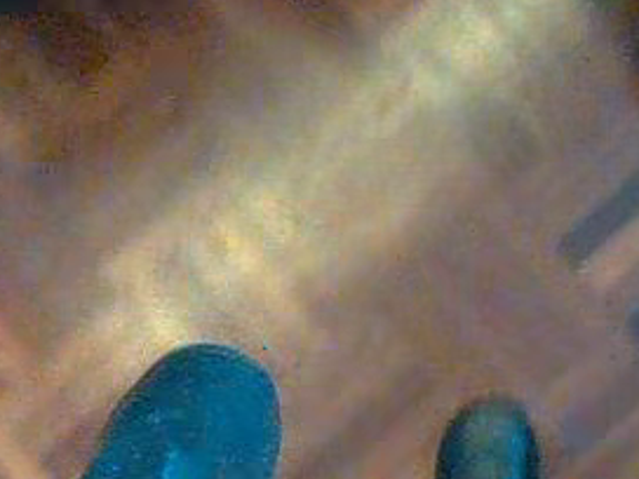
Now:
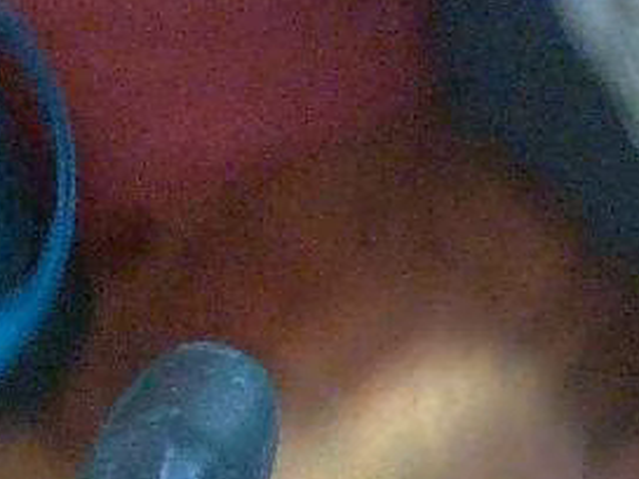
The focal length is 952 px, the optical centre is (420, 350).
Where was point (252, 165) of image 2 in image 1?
out of view
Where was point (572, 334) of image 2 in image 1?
out of view
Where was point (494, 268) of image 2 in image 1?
out of view
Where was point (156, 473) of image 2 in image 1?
on the gripper
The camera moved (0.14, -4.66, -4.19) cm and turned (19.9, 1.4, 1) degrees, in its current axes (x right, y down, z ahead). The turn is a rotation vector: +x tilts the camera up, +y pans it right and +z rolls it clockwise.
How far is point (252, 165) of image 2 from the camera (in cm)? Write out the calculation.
In image 1: out of view, so can't triangulate
Estimated depth ≈ 81.4 cm
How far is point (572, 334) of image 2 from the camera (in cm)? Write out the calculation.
In image 1: out of view, so can't triangulate
Estimated depth ≈ 77.6 cm
